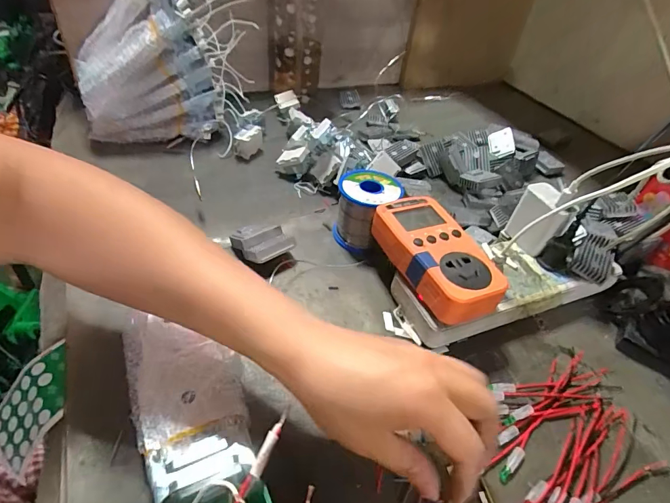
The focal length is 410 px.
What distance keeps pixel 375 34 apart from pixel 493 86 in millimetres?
329

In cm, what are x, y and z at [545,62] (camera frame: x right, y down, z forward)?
(40.3, -36.3, 77.9)

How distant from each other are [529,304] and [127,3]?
549 millimetres

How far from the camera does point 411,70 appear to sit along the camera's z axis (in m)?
0.780

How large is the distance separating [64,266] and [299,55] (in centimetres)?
49.3

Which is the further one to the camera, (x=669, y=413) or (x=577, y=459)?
(x=669, y=413)

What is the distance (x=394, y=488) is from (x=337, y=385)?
0.347 feet

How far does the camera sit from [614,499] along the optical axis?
0.274m

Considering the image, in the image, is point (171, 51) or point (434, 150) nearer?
point (171, 51)

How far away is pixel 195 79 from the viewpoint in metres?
0.516

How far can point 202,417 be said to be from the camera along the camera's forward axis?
0.261 m

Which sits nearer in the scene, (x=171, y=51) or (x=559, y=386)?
(x=559, y=386)

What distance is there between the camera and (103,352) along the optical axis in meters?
0.318

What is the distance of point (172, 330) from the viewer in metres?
0.315

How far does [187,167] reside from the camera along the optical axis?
512mm

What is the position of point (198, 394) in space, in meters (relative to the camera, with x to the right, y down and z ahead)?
(-0.091, 0.096, 0.273)

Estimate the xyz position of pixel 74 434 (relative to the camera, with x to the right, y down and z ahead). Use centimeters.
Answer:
(-17.3, 12.2, 27.1)

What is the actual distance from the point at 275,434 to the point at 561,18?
0.838 meters

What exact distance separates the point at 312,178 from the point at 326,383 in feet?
1.118

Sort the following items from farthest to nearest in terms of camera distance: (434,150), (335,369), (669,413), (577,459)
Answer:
(434,150) → (669,413) → (577,459) → (335,369)

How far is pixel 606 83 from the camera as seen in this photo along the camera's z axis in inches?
28.07

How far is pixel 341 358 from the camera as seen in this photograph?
0.725 feet

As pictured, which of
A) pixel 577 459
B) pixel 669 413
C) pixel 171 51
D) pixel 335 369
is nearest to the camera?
pixel 335 369
